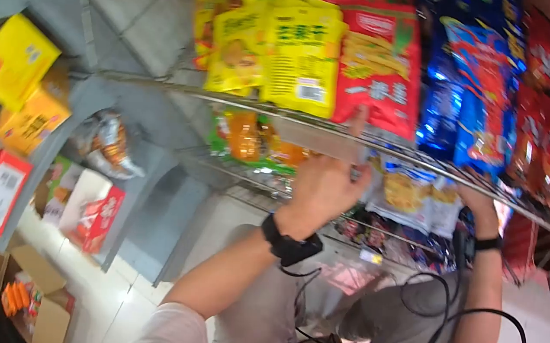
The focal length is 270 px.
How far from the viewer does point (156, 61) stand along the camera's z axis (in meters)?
0.479

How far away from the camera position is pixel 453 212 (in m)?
0.494

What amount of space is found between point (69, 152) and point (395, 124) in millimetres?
804

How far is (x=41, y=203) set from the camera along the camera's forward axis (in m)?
0.551

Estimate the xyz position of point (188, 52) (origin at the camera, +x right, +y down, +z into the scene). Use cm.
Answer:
(-17.6, -25.7, 50.8)

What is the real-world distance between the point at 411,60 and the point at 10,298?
1684mm

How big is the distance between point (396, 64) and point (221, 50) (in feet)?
0.980

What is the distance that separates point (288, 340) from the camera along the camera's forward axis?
451 mm

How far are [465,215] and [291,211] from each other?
585 millimetres

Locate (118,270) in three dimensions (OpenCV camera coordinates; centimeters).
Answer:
(-71.8, 47.3, 103.4)

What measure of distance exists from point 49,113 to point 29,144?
0.245ft

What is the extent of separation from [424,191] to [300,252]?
0.275 meters

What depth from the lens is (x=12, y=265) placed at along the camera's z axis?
817mm

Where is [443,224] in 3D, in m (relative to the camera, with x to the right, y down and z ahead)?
(0.393, 0.114, 0.510)

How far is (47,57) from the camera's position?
0.921 ft

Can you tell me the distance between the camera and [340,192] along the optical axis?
35.4 cm

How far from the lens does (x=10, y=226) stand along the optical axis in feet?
1.010

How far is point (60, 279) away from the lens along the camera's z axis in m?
0.961
